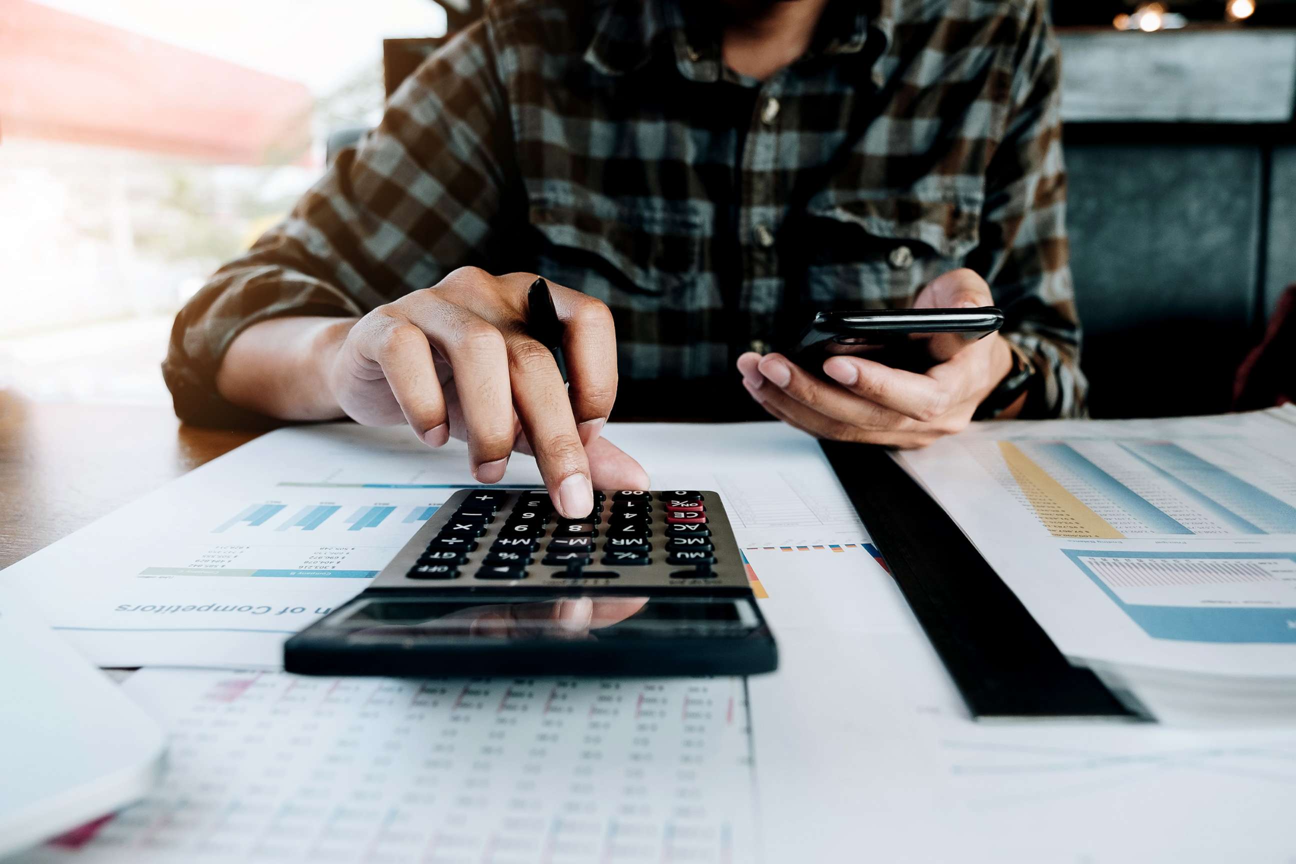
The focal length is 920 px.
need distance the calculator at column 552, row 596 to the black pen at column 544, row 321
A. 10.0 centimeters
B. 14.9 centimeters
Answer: B
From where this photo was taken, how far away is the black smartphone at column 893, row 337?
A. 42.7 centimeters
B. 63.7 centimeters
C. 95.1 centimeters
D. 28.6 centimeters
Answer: A
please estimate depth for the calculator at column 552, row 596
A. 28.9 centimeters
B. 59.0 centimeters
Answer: A
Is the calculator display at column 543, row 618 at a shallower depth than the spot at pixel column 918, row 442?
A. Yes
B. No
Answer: A
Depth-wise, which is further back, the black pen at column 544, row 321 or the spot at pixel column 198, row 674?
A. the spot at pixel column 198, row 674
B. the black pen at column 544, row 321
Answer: B
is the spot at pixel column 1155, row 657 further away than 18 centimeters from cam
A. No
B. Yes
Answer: B
